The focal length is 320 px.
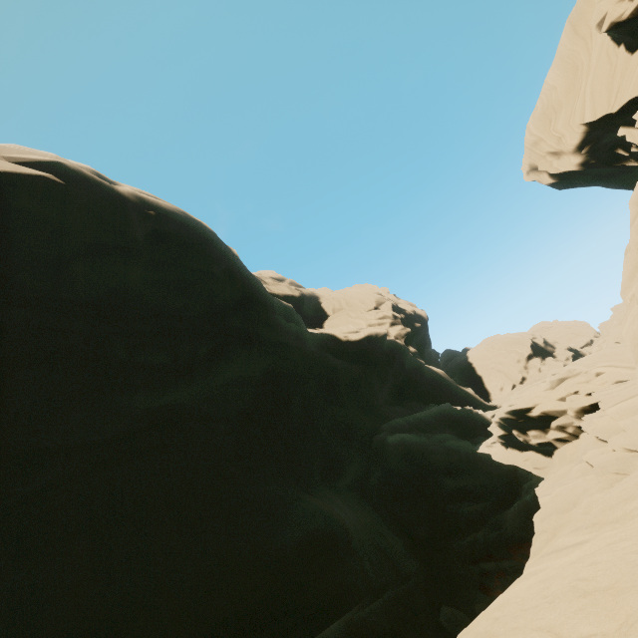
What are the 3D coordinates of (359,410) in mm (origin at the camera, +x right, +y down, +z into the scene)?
(3931, 8882, 31062)

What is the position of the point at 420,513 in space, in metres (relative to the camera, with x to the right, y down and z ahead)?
(6.75, 13.00, 21.28)

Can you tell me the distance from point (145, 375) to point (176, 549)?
878 centimetres

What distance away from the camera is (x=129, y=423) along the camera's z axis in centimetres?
1677

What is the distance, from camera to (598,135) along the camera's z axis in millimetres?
21359

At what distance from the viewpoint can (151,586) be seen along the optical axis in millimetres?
12055

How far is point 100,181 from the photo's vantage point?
22969 mm

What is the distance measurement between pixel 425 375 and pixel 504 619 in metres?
42.3

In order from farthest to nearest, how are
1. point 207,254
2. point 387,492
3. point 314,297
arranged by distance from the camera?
1. point 314,297
2. point 207,254
3. point 387,492

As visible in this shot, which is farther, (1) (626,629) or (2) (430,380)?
(2) (430,380)

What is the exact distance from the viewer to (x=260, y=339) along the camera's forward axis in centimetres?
2564

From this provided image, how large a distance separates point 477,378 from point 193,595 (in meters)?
52.8

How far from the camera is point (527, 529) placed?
24688 millimetres

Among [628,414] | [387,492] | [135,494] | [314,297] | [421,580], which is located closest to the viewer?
[628,414]

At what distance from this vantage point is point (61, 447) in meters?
13.9

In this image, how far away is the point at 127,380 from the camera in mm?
17094

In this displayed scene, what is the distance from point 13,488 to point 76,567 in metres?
3.65

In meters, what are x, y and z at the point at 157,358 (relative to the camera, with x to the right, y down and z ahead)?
(-9.62, 2.34, 18.95)

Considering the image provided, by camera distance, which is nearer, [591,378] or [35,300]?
[591,378]

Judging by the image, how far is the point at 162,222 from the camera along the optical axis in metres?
24.4

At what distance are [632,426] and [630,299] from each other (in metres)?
4.56

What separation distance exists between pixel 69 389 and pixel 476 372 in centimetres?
5591

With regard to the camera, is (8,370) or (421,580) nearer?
(8,370)
